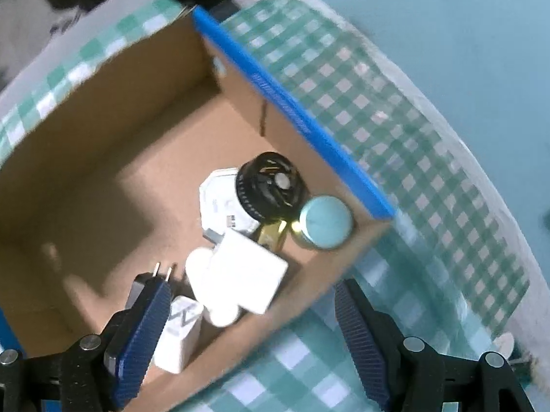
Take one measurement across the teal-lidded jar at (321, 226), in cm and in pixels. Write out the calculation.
Physical span ≈ 4.2 cm
Endpoints: (308, 243), (342, 201)
Span in the image = sqrt((342 - 308)^2 + (243 - 201)^2) = 54 px
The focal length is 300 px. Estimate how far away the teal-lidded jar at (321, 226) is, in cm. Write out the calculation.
Distance from the camera = focal length * physical span / span in the image = 300 * 4.2 / 54 = 23.3 cm
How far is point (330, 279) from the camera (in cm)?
17.7
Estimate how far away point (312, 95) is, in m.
0.68
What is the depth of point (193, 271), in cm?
25.3
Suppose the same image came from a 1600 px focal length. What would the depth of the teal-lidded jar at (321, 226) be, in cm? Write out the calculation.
Distance from the camera = focal length * physical span / span in the image = 1600 * 4.2 / 54 = 124.4 cm
